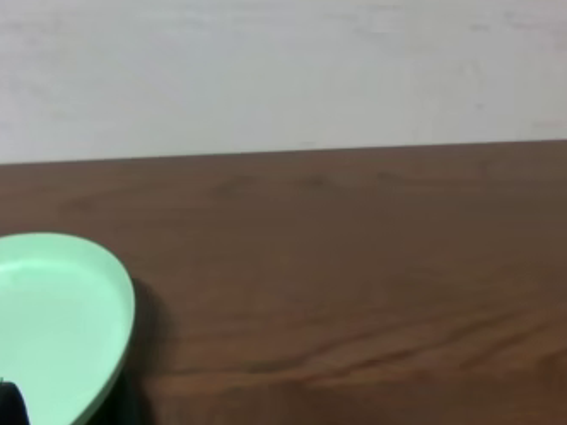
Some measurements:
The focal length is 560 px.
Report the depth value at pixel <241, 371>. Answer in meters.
Roughly 0.326 meters from the viewpoint.

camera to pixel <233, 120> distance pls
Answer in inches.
The depth is 23.5 inches.

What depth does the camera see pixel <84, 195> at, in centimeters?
Maybe 53.0 centimeters.

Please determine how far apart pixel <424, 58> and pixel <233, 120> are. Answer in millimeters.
Estimated: 212 millimeters.

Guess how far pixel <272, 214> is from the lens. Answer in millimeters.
Somewhere near 494 millimeters.

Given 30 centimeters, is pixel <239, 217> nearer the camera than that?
No

